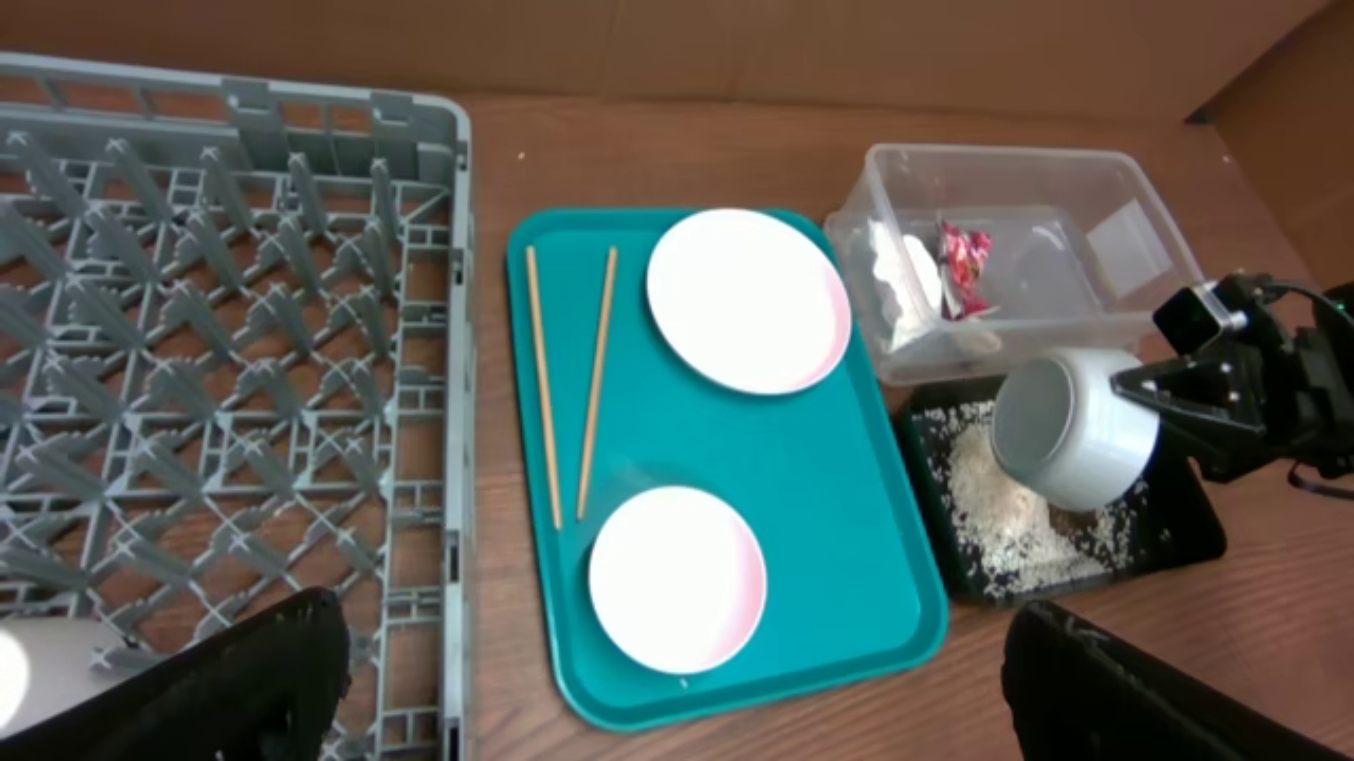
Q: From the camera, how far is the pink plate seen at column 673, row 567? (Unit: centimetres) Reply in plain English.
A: The pink plate seen at column 673, row 567 has a depth from the camera of 47.6 cm.
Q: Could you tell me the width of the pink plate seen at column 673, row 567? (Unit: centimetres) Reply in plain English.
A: The real-world width of the pink plate seen at column 673, row 567 is close to 12.2 cm.
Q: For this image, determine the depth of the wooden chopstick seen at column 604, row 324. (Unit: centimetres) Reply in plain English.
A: Along the camera's viewing axis, the wooden chopstick seen at column 604, row 324 is 57.0 cm out.
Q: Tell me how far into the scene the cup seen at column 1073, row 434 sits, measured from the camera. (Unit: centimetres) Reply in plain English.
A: From the viewpoint of this photo, the cup seen at column 1073, row 434 is 43.4 cm away.
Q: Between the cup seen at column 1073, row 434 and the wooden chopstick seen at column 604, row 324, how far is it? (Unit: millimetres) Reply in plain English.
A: As the crow flies, the wooden chopstick seen at column 604, row 324 to the cup seen at column 1073, row 434 is 350 mm.
